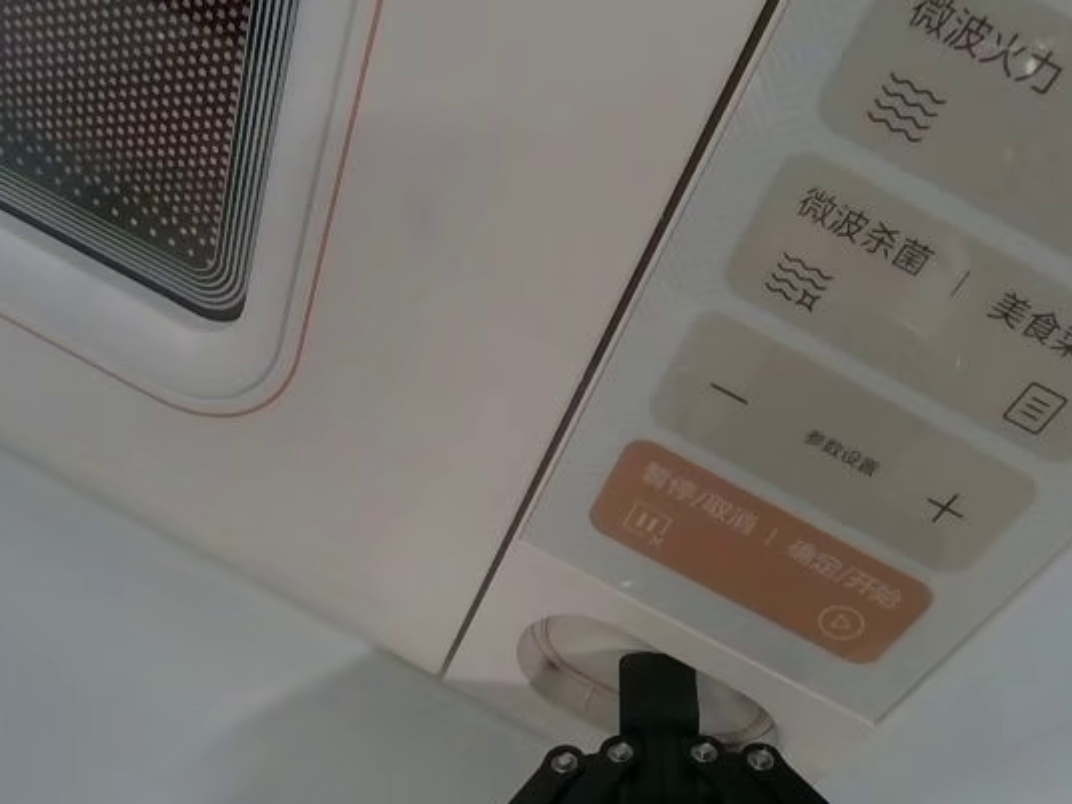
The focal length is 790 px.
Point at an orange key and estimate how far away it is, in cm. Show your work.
Location: (756, 552)
Edges: (607, 477), (902, 630)
Span in pixels = √((902 - 607)² + (630 - 477)²) = 332 px
True span ≈ 5.9 cm
Depth = focal length · true span / span in pixels = 790 · 5.9 / 332 = 14.0 cm
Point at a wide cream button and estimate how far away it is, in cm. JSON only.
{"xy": [560, 642], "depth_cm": 16.4}
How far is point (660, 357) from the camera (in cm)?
12.6
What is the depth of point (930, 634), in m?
0.139
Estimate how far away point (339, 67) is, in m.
0.118
